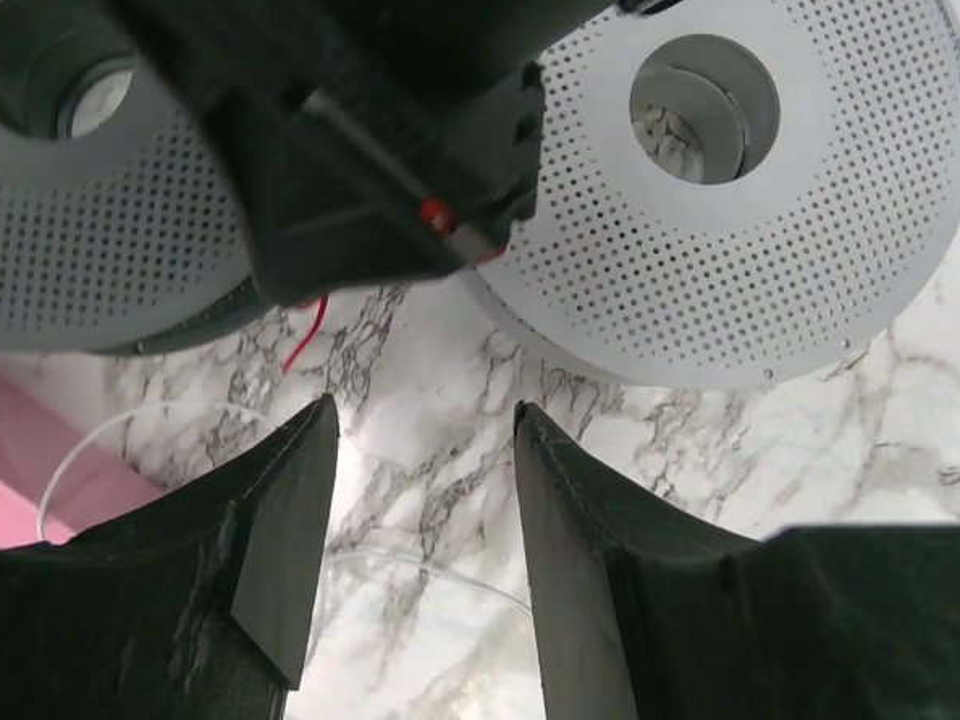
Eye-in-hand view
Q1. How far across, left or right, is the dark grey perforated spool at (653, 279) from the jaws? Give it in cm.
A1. right 7.6

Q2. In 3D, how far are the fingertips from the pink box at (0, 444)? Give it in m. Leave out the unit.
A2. 0.168

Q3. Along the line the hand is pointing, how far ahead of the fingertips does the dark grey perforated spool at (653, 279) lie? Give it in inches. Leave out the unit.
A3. 2.9

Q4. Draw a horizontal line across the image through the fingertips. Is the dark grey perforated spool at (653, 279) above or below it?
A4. above

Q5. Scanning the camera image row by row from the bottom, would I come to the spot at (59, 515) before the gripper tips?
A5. yes

